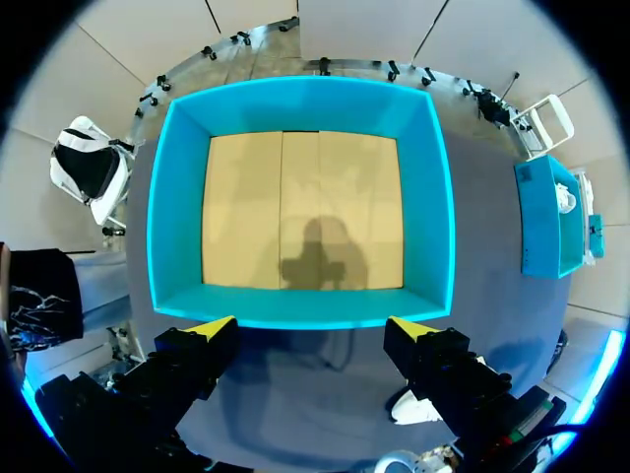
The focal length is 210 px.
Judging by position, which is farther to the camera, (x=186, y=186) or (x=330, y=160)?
(x=330, y=160)

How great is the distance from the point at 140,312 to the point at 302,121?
0.531 m

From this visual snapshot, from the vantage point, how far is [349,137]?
337 millimetres

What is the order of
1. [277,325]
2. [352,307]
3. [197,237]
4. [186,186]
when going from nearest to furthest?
[277,325] < [352,307] < [186,186] < [197,237]

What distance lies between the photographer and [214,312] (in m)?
0.213

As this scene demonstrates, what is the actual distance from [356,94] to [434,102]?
1.508 meters

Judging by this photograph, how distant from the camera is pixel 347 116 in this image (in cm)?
28.6

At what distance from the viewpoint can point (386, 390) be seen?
34.4cm

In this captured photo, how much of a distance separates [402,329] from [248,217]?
0.999 ft

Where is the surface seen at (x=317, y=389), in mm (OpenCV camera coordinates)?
(9, 298, 343)

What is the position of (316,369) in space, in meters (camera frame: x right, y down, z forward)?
(0.006, 0.241, 0.342)

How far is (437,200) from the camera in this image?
0.228m

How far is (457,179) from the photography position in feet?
1.134

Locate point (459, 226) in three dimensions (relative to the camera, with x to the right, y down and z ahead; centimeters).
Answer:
(29.4, -3.1, 34.5)

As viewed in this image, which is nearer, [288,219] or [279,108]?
[279,108]

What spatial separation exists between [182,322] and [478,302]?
2.098ft

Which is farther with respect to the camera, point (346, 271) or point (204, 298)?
point (346, 271)

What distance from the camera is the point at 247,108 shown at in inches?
10.18

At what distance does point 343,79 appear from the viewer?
20.2 cm

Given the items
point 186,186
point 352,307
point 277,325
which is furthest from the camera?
point 186,186

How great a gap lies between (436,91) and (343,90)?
5.436 feet

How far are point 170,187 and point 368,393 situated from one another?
520mm

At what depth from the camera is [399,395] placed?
344mm
